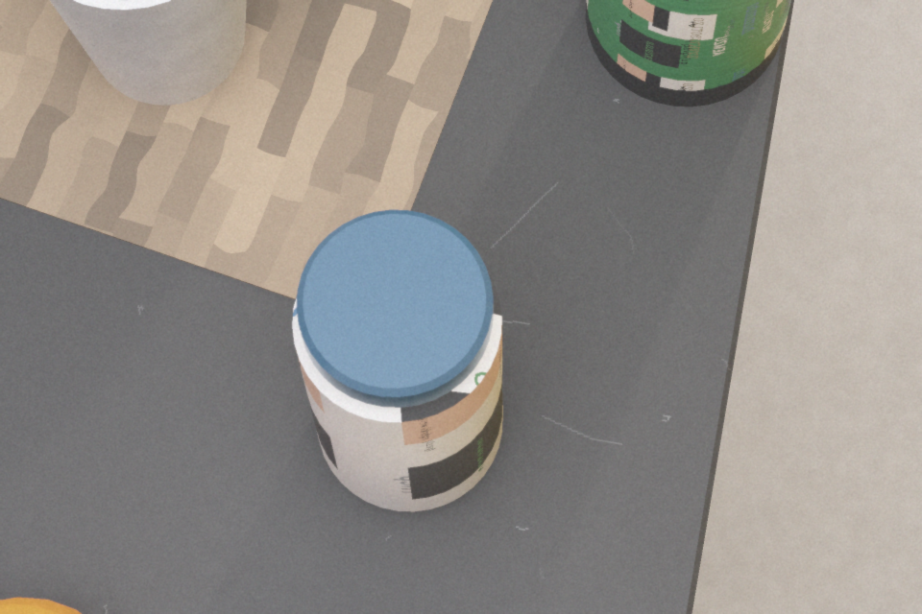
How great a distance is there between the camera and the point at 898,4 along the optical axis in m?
1.64

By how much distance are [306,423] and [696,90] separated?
0.562 ft

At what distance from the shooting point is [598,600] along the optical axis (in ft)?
2.95

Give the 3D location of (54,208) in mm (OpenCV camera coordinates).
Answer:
(-137, -33, 941)

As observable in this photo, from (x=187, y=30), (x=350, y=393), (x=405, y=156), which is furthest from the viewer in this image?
(x=405, y=156)

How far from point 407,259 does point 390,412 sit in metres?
0.04

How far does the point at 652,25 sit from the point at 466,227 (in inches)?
3.88

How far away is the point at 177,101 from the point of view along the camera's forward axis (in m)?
0.95

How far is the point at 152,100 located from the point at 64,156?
0.116ft

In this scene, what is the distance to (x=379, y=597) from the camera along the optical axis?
0.90 meters

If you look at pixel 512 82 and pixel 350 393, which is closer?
pixel 350 393

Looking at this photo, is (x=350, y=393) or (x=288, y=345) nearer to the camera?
(x=350, y=393)

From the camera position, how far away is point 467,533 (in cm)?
90.6

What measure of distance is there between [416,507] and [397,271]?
13.2cm

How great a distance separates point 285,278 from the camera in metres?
0.93

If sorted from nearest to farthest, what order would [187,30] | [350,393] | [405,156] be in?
[350,393] < [187,30] < [405,156]

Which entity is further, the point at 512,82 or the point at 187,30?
the point at 512,82

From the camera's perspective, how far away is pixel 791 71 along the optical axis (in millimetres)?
1625

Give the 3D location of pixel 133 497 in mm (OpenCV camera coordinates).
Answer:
(-107, 62, 912)

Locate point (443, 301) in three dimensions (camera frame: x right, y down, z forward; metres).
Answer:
(-0.005, -0.001, 0.787)

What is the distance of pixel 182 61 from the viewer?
908 millimetres

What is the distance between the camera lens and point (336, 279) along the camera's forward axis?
2.590 ft

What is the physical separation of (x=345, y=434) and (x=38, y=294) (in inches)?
6.11
